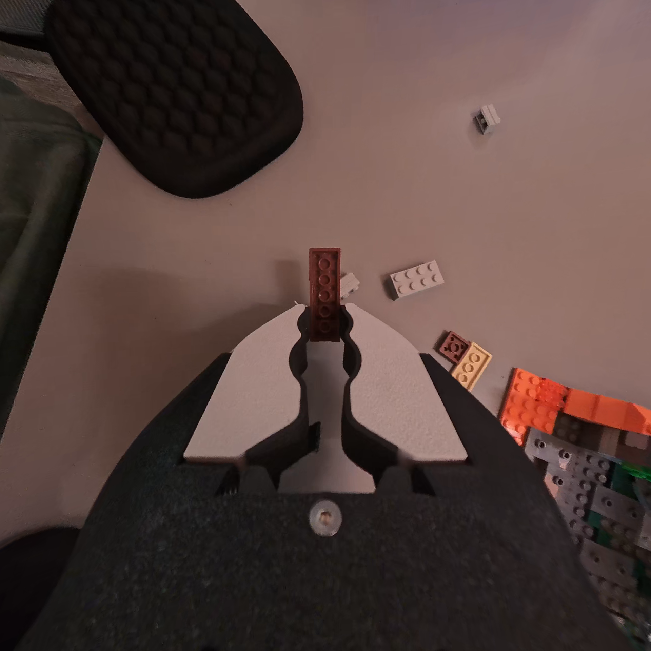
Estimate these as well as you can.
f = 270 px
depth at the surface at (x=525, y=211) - 0.198 m.
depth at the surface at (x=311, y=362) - 0.175 m.
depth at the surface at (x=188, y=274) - 0.179 m.
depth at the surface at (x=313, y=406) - 0.171 m.
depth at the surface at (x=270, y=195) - 0.190 m.
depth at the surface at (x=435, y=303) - 0.185 m.
